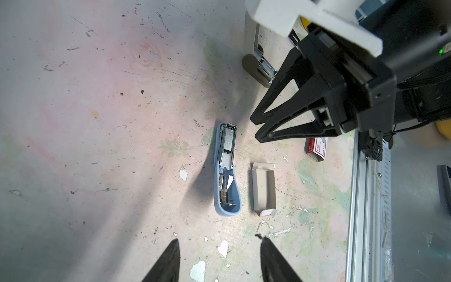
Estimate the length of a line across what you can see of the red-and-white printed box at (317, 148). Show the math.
Actual span: about 3.5 cm
Endpoints: (304, 147), (325, 150)
Span in pixels = sqrt((325 - 304)^2 + (150 - 147)^2) = 21 px
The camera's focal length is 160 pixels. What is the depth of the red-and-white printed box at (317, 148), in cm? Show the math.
Depth = focal length * actual span / span in pixels = 160 * 3.5 / 21 = 26.7 cm
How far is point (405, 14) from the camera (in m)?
0.113
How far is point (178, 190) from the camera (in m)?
0.179
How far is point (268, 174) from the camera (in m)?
0.229
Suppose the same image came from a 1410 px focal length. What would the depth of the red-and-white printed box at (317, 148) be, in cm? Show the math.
Depth = focal length * actual span / span in pixels = 1410 * 3.5 / 21 = 235.0 cm
